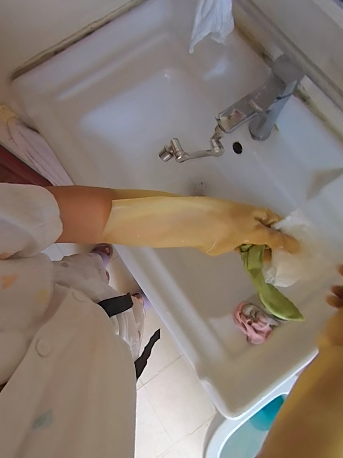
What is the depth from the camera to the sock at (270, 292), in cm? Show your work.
Edges: (247, 245), (288, 321)
Real size across the line of sight ≈ 13.2 cm
Size in pixels = √((288 − 247)² + (321 − 245)²) = 86 px
Focal length ≈ 240 px
Depth = focal length × real size / size in pixels = 240 × 13.2 / 86 = 36.8 cm
